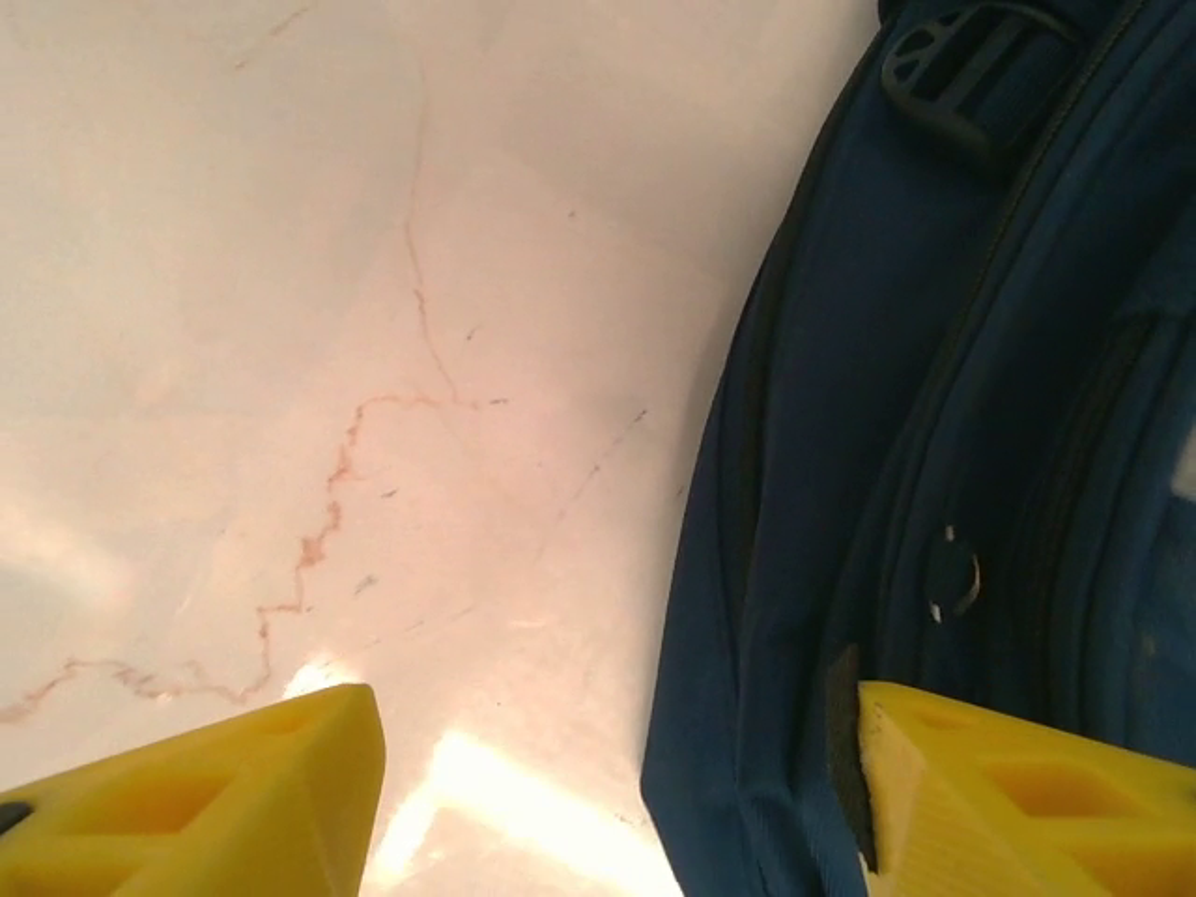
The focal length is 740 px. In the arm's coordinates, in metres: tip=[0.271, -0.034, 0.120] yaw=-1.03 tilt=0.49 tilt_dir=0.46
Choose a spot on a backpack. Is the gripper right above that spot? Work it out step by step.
Backpack: pixel (944, 475)
Where the gripper would land: (597, 582)
Offset right in the image ~ 0.065 m
Offset up in the image ~ 0.029 m
Image right, in the arm's axes = (cos(yaw), sin(yaw)) = (cos(-1.03), sin(-1.03)) = (0.515, -0.857)
Image up, in the arm's axes = (-sin(yaw), cos(yaw)) = (0.857, 0.515)
Move = offset right * image right + offset up * image up = 0.065 * (0.515, -0.857) + 0.029 * (0.857, 0.515) = (0.058, -0.041) m
Target = tip + move = (0.271, -0.034) + (0.058, -0.041) = (0.329, -0.075) m
Length of the move = sqrt(0.058**2 + (-0.041)**2) = 0.071 m
Lined up (within 0.02 m)? 0.071 >= 0.02, so no
